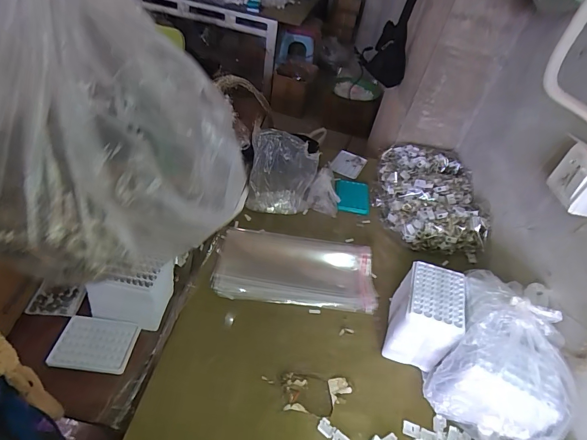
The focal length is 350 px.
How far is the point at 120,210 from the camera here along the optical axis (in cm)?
27.6

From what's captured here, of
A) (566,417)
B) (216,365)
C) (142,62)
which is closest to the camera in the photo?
(142,62)

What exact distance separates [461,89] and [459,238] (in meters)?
0.439

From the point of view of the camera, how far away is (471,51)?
36.48 inches

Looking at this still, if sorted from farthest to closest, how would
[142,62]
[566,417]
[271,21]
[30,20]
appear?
[271,21] → [566,417] → [142,62] → [30,20]

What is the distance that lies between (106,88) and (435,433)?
0.663m

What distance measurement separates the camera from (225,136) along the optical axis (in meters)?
0.300

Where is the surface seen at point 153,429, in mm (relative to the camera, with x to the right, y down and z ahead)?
(-215, 322, 539)

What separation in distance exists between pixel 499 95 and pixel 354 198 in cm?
47.0

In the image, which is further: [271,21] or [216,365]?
[271,21]

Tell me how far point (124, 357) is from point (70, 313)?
0.155m

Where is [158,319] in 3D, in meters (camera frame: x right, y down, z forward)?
(-0.257, 0.189, 0.669)

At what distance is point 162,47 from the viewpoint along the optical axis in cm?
27.8

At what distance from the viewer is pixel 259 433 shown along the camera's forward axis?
54.5cm

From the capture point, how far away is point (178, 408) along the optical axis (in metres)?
0.562

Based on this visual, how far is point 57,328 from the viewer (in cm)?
65.9

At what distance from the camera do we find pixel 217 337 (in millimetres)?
654

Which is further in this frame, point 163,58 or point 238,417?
point 238,417

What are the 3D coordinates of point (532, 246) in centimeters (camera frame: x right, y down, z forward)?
(47.5, 5.3, 69.4)

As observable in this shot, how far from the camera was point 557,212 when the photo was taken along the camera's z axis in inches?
25.28

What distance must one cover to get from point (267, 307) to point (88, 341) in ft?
1.094

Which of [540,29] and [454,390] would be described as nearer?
[454,390]

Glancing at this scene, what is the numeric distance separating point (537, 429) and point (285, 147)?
2.333ft
